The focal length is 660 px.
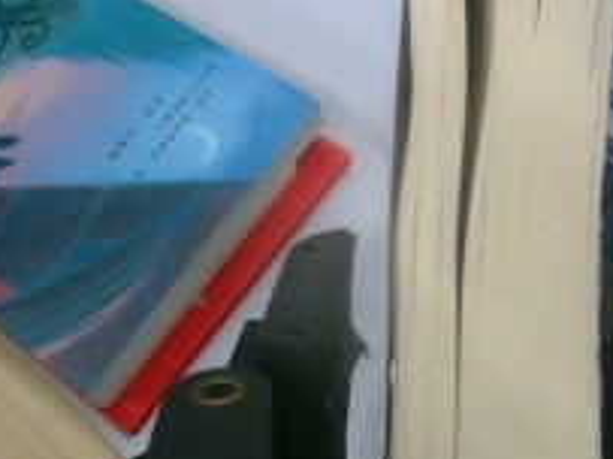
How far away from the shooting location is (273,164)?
30.9 centimetres

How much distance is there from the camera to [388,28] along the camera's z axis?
37.9 centimetres

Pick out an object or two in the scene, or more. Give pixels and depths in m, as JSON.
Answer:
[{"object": "cream page block", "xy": [496, 252], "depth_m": 0.071}]

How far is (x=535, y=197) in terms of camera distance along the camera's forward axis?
0.236ft

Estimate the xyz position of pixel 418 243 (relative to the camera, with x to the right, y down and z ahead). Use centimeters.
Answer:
(1.3, 0.2, 7.2)

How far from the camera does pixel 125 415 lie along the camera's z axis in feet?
1.037

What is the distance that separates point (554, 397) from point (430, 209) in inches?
0.95

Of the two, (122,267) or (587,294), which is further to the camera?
(122,267)

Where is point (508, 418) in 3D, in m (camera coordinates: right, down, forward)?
(0.021, 0.020, 0.067)

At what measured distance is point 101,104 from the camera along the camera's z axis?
0.331 meters

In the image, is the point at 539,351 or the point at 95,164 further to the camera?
the point at 95,164

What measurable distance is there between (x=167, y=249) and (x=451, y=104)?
243 mm

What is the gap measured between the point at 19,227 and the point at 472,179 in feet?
0.936

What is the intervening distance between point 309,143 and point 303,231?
46mm

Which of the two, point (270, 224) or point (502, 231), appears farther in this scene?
point (270, 224)

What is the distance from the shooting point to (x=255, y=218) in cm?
33.0

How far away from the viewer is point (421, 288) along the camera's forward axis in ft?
0.234

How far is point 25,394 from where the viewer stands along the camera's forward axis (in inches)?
13.77
